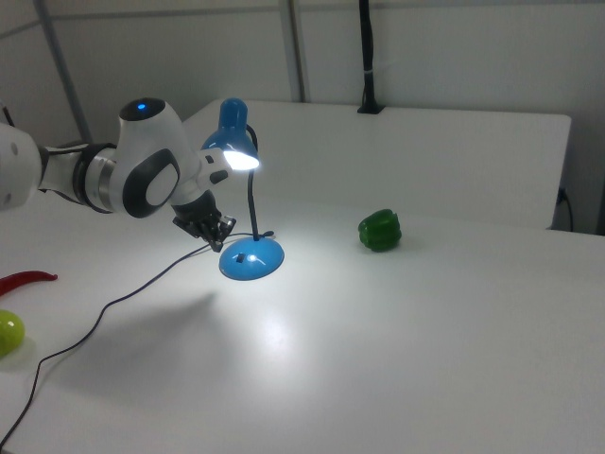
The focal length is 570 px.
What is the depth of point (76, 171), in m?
0.86
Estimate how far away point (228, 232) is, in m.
1.05
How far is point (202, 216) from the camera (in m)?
1.01
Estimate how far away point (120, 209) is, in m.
0.84
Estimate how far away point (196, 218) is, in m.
1.00
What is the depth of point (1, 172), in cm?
62.0
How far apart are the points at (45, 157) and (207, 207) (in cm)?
28.3
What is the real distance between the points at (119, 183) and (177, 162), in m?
0.11
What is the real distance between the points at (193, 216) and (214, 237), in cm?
9.5
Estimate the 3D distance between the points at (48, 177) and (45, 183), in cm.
1.0
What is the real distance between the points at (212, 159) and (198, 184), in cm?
5.5
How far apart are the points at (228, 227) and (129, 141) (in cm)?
26.4
